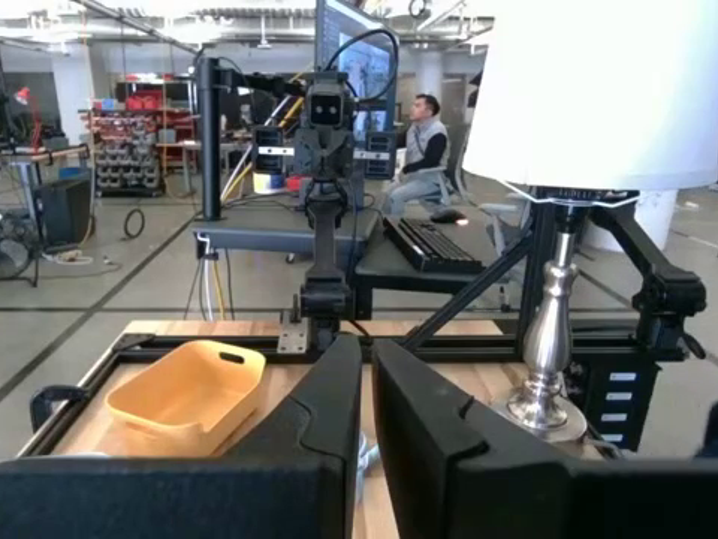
Input: How much distance separates the camera from pixel (281,23)?
A) 7.5ft B) 12.9ft
Output: B)
Input: From the camera, how far is pixel (678,168)?
A) 1.1ft B) 1.9ft C) 0.7ft
Output: A)
Input: If I'm looking through this camera, how far away is pixel (446,48)?
A) 4.3ft B) 7.5ft C) 22.9ft D) 13.1ft
Output: D)
Input: Which is further into the scene, pixel (44,226) or pixel (59,285)?
A) pixel (44,226) B) pixel (59,285)
Output: A)
Input: Less than 4.9ft from the camera: is that where pixel (47,196) is?
A) No B) Yes
Output: A)
Input: Between pixel (591,348) and pixel (678,168), what's the distance?
A) 1.9ft B) 0.9ft C) 0.6ft D) 1.3ft
Output: B)
Input: How much distance lies between pixel (44,226) and pixel (281,23), point to point?
A) 1.5ft B) 2.6ft C) 8.0ft D) 4.5ft
Output: C)
Input: Depth estimate for pixel (591,348), please.
A) 1.9ft B) 3.8ft
Output: A)
